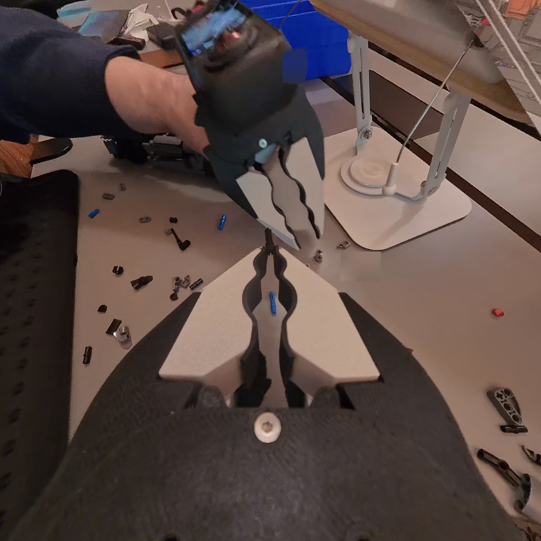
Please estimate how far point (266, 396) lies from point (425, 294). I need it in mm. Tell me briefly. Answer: They're about 189 mm apart.
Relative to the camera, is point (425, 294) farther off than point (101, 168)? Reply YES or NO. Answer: NO.
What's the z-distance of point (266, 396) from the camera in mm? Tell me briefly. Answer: I'd estimate 199 mm.
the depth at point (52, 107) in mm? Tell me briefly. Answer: Depth: 244 mm.
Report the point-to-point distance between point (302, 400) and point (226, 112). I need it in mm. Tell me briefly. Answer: Around 210 mm.
